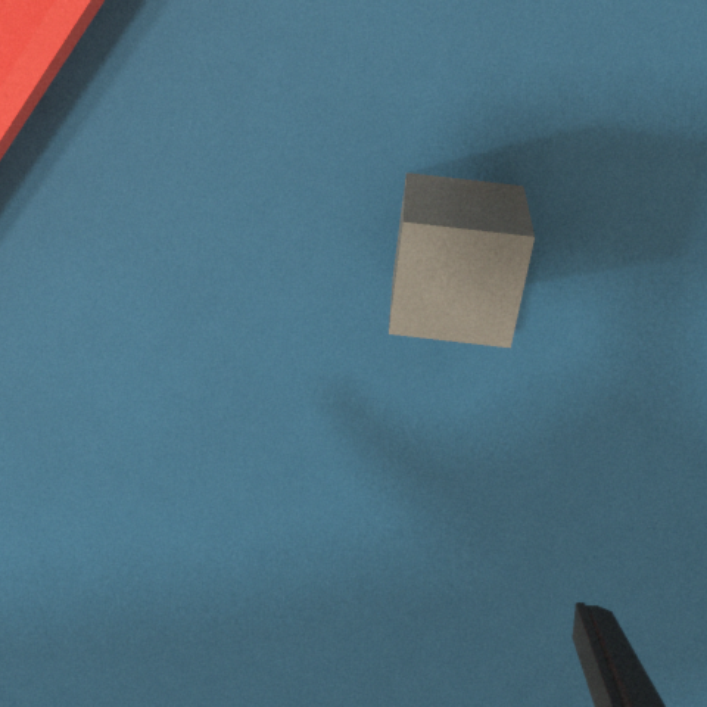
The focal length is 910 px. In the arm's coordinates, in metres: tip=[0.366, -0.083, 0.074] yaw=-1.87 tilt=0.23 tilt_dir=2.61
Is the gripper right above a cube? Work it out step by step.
Cube: pixel (460, 259)
Spot straight below the gripper: (358, 178)
Offset right in the image: about 0.024 m
Offset up in the image: about -0.007 m
Image right, in the arm's axes = (cos(yaw), sin(yaw)) = (cos(-1.87), sin(-1.87)) = (-0.295, -0.956)
Image up, in the arm's axes = (-sin(yaw), cos(yaw)) = (0.956, -0.295)
Move = offset right * image right + offset up * image up = 0.024 * (-0.295, -0.956) + (-0.007) * (0.956, -0.295) = (-0.014, -0.021) m
New position = tip + move = (0.366, -0.083) + (-0.014, -0.021) = (0.352, -0.104) m
Distance to move = sqrt((-0.014)^2 + (-0.021)^2) = 0.025 m
Lined up (within 0.02 m)? 0.025 >= 0.02, so no
